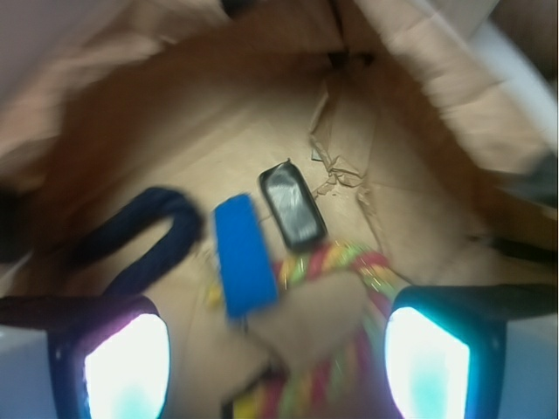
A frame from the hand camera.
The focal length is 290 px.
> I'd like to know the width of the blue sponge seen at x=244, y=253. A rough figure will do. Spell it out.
Three centimetres
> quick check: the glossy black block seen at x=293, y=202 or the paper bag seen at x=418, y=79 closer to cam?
The paper bag
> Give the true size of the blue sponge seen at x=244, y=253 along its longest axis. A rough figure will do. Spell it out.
Seven centimetres
